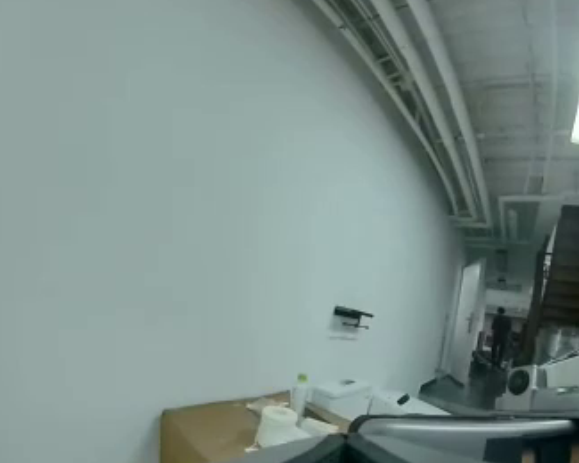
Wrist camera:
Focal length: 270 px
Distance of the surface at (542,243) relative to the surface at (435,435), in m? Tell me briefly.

Roughly 4.7 meters in a straight line.

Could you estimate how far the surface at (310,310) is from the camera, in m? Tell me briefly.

Its depth is about 1.2 meters.

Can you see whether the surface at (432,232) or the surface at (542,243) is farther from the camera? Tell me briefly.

The surface at (542,243) is deeper.

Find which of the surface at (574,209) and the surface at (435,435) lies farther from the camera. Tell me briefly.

It would be the surface at (574,209).

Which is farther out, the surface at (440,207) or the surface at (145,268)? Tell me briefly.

The surface at (440,207) lies farther out.

